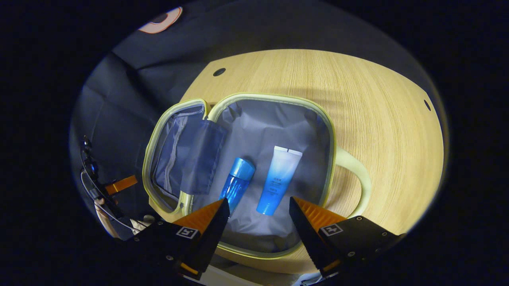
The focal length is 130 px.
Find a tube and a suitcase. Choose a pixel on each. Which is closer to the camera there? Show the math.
Tube: pixel (279, 179), depth: about 19.8 cm
Suitcase: pixel (254, 118), depth: about 25.9 cm
Comparison: 19.8 < 25.9
Closer to the camera: tube
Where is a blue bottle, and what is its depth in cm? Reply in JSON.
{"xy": [236, 183], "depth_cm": 20.6}
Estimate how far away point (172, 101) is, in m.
0.553
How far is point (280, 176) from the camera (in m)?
0.200
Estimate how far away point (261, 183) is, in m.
0.219
